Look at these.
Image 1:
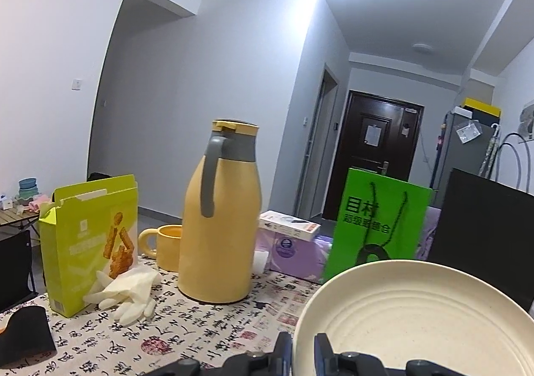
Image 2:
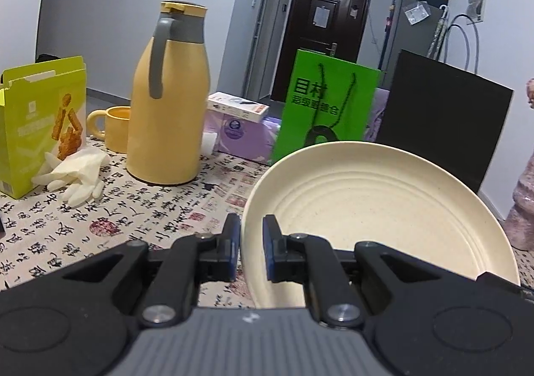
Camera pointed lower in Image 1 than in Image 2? no
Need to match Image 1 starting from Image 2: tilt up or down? up
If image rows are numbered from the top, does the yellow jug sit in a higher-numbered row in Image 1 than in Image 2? yes
